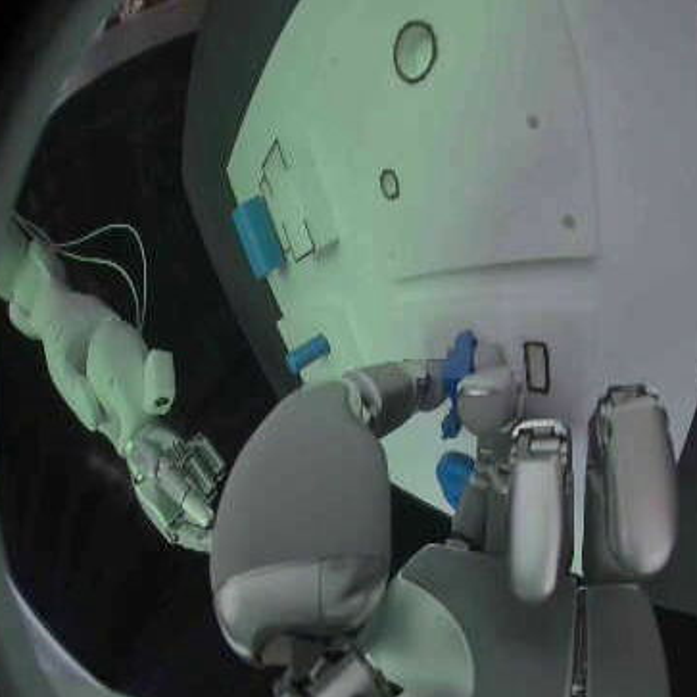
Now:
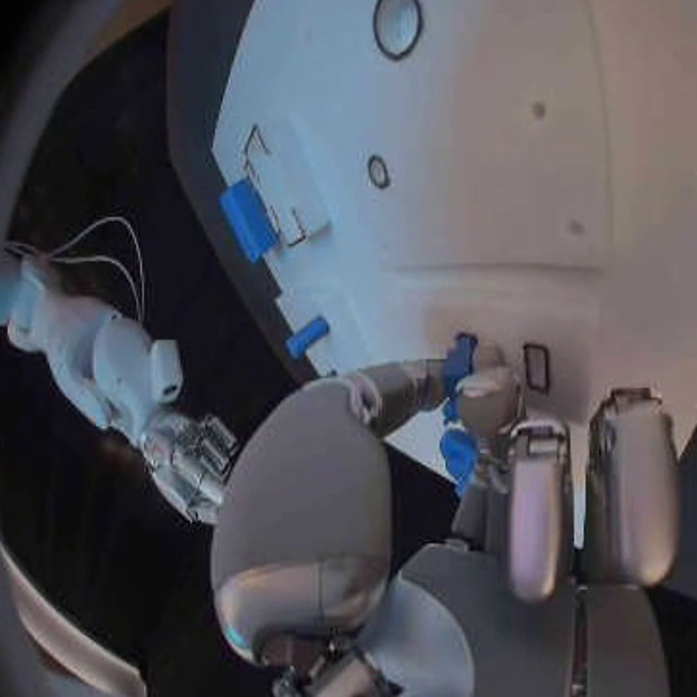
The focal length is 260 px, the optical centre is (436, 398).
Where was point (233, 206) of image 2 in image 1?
[243, 222]
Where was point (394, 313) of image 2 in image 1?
[395, 327]
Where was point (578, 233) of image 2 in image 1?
[571, 228]
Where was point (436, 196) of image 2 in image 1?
[443, 204]
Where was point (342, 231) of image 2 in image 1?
[350, 244]
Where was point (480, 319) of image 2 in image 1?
[480, 322]
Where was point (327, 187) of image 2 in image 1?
[338, 202]
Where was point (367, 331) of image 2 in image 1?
[367, 348]
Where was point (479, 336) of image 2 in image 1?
[479, 338]
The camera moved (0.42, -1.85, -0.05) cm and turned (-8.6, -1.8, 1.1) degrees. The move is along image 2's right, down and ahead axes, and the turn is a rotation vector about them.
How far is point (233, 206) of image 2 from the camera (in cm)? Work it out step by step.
Same point in image 1: (243, 222)
Lens distortion: too large to triangulate
Estimated depth ≈ 15.3 cm
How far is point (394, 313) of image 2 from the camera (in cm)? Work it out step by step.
Same point in image 1: (395, 327)
Lens distortion: too large to triangulate
Estimated depth ≈ 16.0 cm
